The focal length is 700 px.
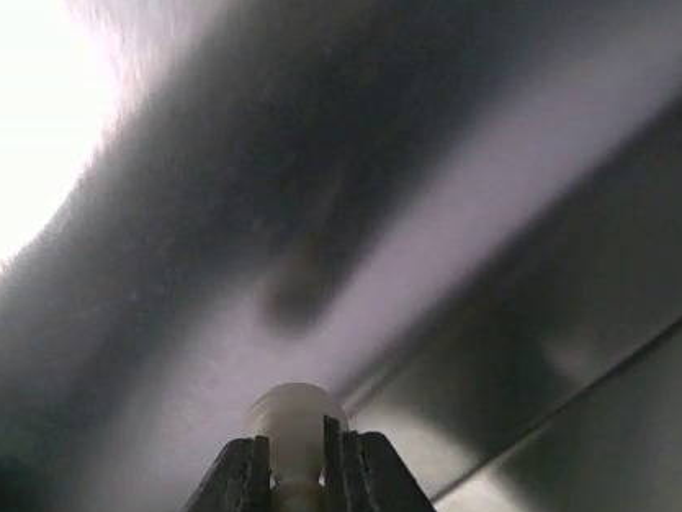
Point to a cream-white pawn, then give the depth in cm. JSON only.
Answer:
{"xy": [293, 426], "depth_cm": 10.5}

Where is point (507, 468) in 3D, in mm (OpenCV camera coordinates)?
(32, 42, 142)

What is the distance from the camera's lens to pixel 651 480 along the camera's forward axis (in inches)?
5.67

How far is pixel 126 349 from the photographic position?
0.121 meters

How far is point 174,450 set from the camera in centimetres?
13.3

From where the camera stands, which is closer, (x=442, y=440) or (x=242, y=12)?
(x=242, y=12)

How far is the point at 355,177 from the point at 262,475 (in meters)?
0.049

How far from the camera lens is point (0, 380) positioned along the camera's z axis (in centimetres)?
12.2

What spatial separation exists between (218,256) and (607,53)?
0.223 feet

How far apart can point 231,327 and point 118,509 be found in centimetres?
4.9

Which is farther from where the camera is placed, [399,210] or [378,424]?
[378,424]

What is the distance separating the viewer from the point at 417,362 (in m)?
0.130

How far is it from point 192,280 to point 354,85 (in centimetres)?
4.2

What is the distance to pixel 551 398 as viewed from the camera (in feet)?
0.443

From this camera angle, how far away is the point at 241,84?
102mm

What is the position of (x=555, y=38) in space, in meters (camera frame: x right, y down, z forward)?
(0.032, -0.032, 0.105)

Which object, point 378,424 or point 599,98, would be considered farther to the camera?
point 378,424

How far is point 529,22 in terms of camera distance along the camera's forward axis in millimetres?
104
